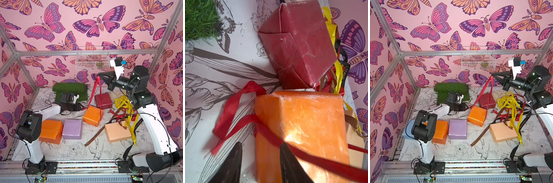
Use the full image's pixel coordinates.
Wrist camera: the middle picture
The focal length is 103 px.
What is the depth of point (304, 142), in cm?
12.4
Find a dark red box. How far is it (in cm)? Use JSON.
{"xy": [296, 42], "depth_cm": 16.5}
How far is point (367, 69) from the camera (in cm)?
49.0
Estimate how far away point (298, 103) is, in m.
0.128
